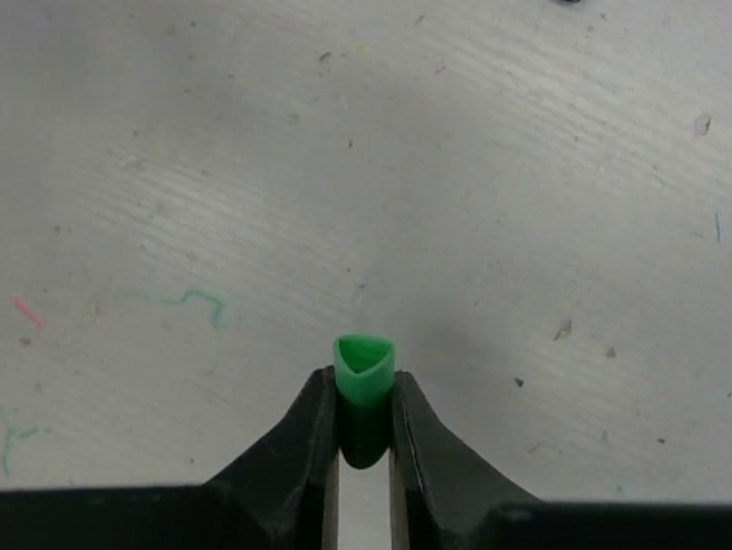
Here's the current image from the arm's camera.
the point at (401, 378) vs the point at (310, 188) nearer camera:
point at (401, 378)
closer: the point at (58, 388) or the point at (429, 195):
point at (429, 195)
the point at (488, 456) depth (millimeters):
186
